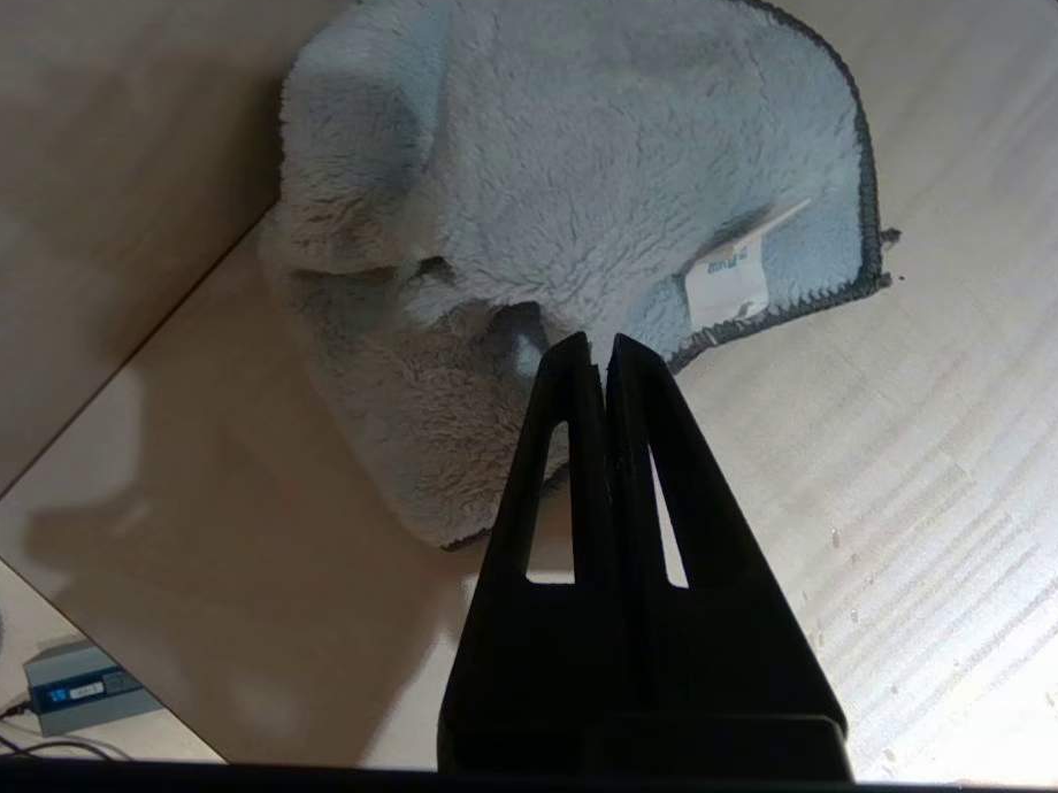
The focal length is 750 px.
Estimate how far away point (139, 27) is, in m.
0.109
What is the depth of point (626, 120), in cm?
14.0
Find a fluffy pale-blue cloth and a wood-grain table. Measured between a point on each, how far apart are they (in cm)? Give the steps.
Fluffy pale-blue cloth: at (554, 194), depth: about 14.0 cm
Wood-grain table: at (1002, 448), depth: about 20.7 cm
Gap across the image: about 13.7 cm
Depth gap = 20.7 - 14.0 = 6.7 cm
Straight-line distance = sqrt(gap across the image^2 + depth gap^2) = sqrt(13.7^2 + 6.7^2) = 15.3 cm
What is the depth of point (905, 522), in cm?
20.7
